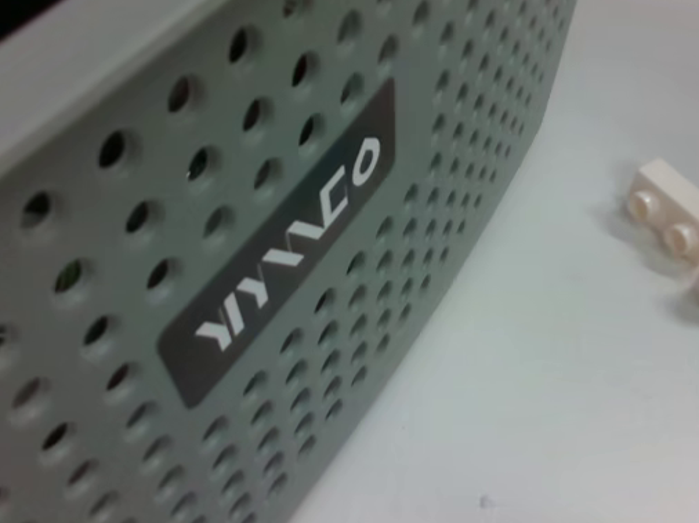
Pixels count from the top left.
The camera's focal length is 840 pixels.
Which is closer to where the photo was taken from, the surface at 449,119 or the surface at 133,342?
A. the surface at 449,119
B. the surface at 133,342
B.
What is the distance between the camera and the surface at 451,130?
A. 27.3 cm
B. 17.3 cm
B.
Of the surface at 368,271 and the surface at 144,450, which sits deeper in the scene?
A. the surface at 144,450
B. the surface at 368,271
B.
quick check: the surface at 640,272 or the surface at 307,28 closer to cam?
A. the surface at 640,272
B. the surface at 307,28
B.
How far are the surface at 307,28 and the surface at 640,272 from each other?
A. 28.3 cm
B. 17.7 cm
B.
